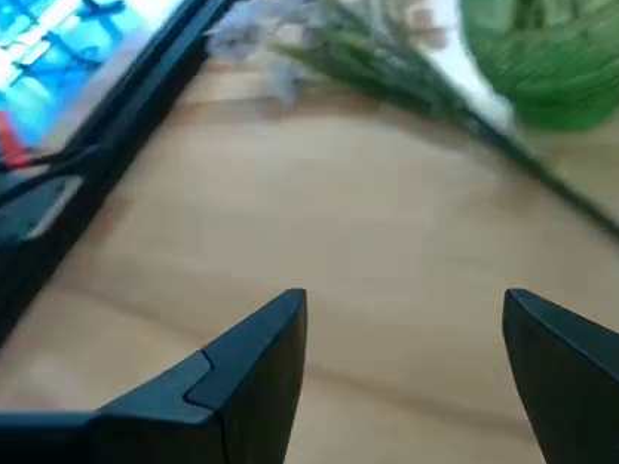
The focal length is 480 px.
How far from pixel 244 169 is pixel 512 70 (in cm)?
17.6

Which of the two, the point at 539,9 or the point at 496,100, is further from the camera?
the point at 496,100

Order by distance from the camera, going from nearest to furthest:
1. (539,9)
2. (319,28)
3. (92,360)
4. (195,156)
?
(539,9)
(92,360)
(319,28)
(195,156)

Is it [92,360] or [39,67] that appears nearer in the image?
[92,360]

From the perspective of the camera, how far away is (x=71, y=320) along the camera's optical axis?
12.22 inches

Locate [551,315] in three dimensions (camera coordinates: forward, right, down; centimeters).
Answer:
(8.5, 4.5, 1.5)

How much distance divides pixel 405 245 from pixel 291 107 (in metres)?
0.150

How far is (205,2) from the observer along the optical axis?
44.7 centimetres

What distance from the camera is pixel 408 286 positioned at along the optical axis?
19.5 cm

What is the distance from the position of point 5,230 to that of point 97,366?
139 millimetres

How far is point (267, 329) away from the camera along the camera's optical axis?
0.083 metres

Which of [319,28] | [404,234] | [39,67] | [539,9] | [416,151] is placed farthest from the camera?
[39,67]

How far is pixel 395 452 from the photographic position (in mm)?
162

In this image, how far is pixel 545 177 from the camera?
7.34 inches

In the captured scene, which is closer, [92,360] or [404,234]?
[404,234]

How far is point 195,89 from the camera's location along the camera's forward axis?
16.05 inches

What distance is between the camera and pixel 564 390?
0.250ft

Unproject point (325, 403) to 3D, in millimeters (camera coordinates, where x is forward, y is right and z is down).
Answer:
(187, 7, 66)

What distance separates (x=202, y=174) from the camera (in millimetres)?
327

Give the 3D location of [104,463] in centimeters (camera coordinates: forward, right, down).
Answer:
(3.7, -1.5, 1.7)

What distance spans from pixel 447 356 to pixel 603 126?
0.116 m

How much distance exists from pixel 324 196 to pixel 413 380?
113 mm

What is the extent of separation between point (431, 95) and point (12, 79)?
4121 millimetres
